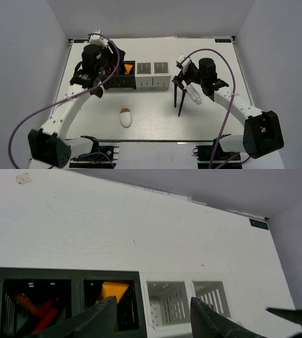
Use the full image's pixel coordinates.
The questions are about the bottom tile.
> From the camera, how far is the orange tube seen at (113, 290)? In centimetres, please. A rough figure will do. Don't use digits.
thirty-one centimetres
> Say whether the arm needs to shift left or right to align with the orange tube seen at (113, 290).
left
